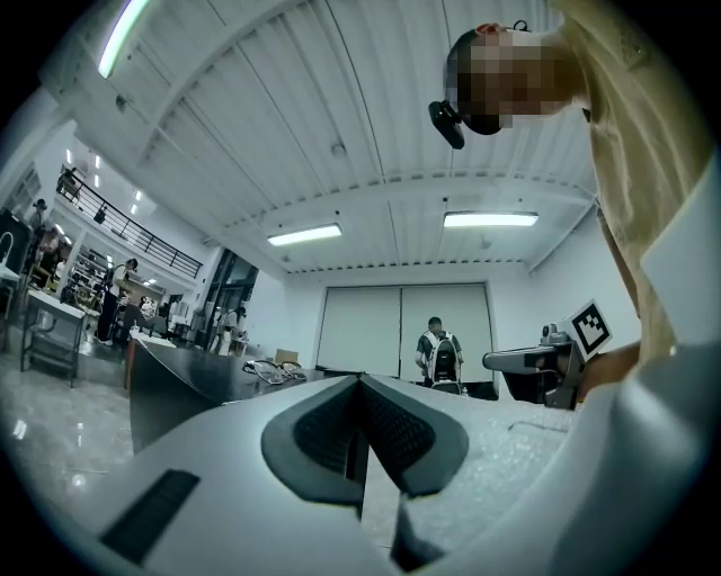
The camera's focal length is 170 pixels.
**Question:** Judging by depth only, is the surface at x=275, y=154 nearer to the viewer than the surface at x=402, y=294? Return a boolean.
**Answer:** True

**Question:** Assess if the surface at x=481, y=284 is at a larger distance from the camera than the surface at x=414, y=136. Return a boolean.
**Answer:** True

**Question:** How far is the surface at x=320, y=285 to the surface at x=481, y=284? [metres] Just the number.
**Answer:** 3.78

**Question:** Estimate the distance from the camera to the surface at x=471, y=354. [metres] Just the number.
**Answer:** 2.92

